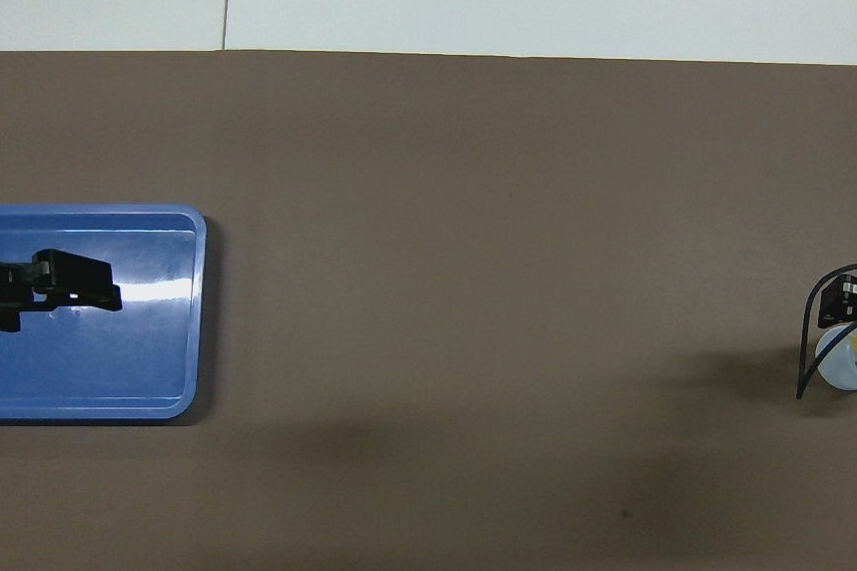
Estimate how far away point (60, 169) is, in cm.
90.0
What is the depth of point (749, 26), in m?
0.95
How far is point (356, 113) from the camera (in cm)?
92.6
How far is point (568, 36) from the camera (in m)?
0.94
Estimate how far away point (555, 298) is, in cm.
88.8
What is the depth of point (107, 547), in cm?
82.7
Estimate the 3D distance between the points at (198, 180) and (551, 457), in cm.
58.5
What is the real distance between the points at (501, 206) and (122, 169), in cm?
50.3
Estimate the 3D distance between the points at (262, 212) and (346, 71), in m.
0.22
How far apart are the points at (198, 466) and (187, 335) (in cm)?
16.2
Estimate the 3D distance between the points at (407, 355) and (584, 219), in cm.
29.3
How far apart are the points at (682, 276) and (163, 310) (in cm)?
66.9
